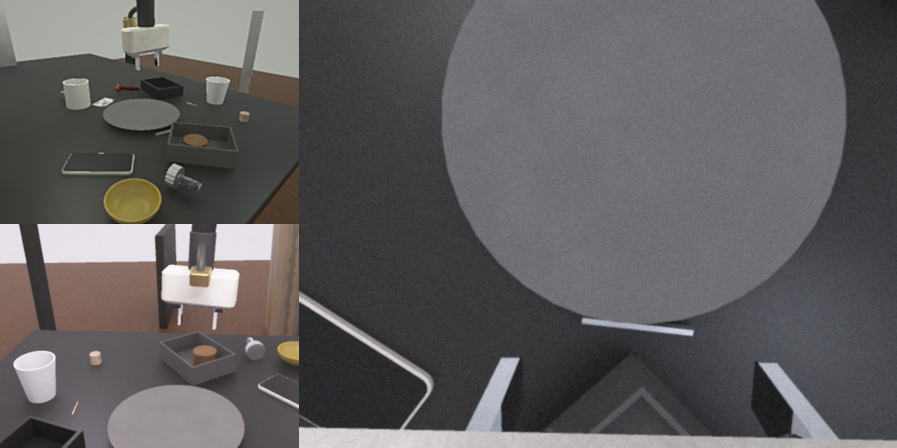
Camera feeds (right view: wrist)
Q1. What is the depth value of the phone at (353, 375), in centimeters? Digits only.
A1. 29.6

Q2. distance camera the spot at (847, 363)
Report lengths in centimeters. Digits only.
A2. 32.4

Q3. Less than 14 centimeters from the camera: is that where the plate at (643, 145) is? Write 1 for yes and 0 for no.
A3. 0

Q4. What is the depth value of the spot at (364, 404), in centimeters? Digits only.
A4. 30.0

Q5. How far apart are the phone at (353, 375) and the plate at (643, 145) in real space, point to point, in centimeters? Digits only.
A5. 26.1

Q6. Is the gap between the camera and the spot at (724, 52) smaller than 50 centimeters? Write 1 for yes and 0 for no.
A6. 1

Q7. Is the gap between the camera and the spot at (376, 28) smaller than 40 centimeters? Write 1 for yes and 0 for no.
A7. 1

